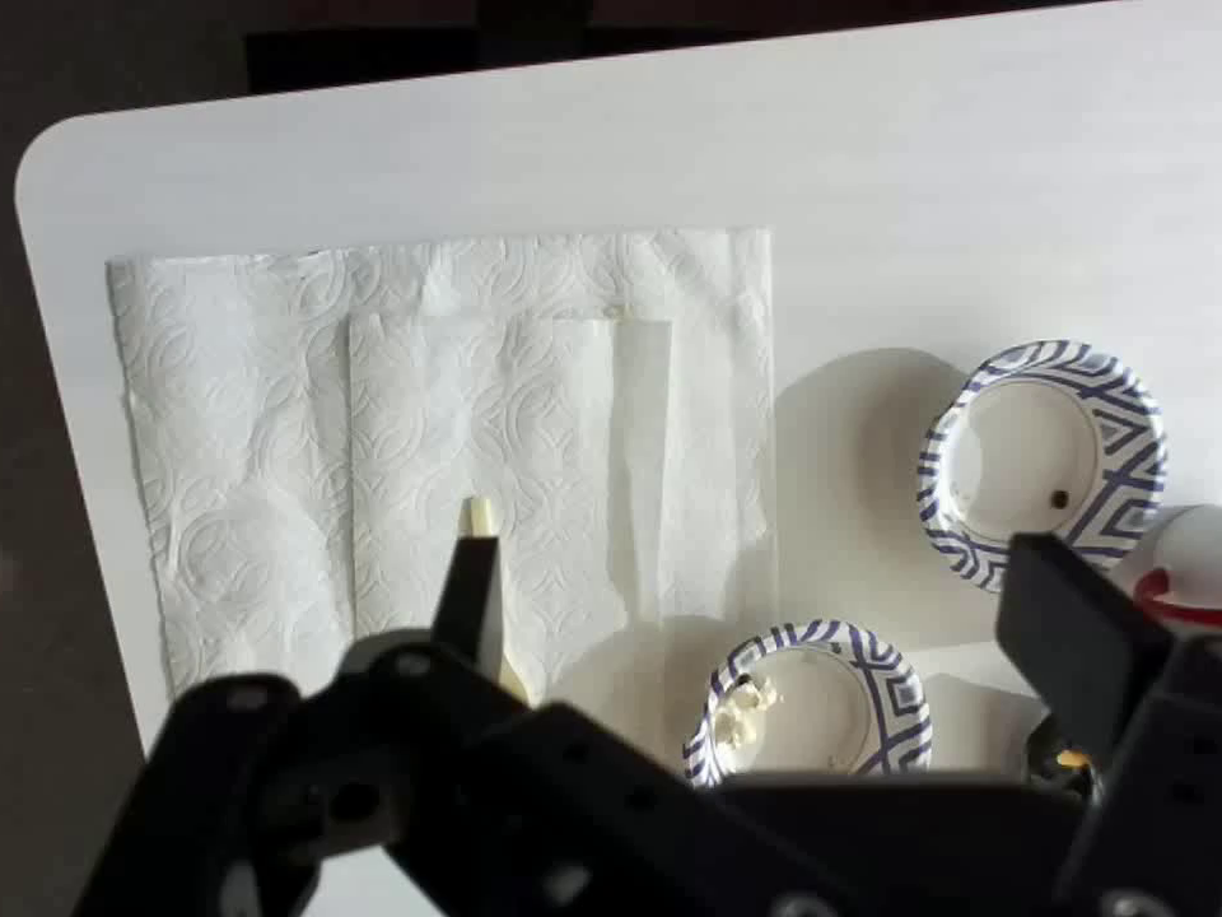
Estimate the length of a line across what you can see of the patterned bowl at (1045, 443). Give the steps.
Actual span ≈ 14.5 cm
Opposite edges: (918, 487), (1162, 434)
Span in the image = √((1162 - 918)² + (487 - 434)²) = 250 px
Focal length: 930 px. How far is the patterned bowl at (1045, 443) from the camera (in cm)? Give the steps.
Distance from the camera = focal length · actual span / span in the image = 930 · 14.5 / 250 = 53.9 cm
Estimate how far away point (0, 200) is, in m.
1.212
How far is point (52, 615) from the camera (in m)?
1.296
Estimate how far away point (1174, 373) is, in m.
0.559
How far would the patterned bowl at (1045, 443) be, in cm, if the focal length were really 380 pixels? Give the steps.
Distance from the camera = focal length · actual span / span in the image = 380 · 14.5 / 250 = 22.0 cm
